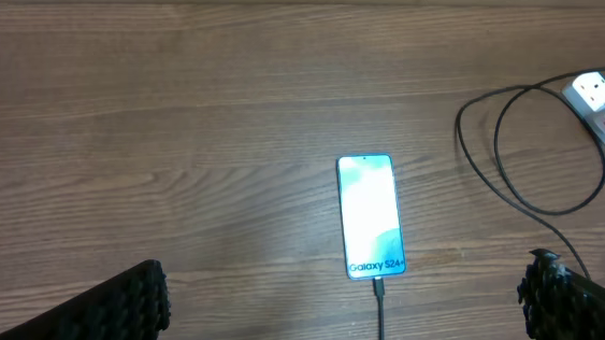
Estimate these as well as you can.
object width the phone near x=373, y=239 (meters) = 0.07
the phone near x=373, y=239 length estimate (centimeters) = 15
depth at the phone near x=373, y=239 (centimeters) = 45
